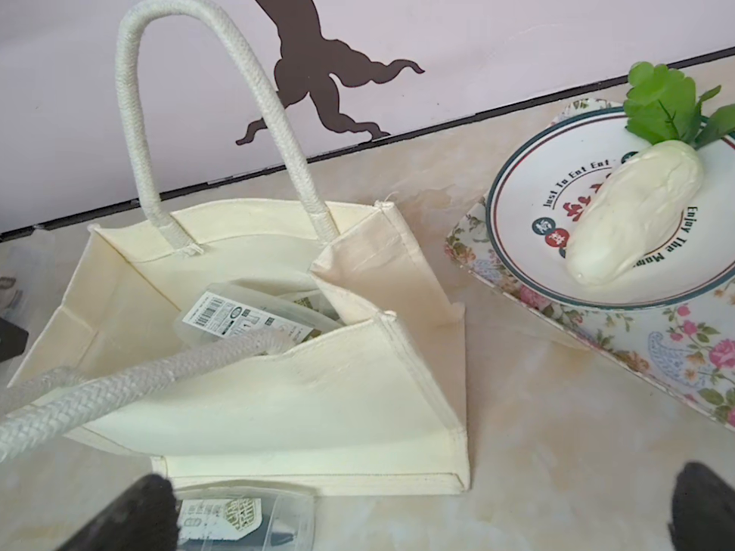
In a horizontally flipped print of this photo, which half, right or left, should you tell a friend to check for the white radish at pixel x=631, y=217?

left

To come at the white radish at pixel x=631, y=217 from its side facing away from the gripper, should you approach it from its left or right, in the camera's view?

right

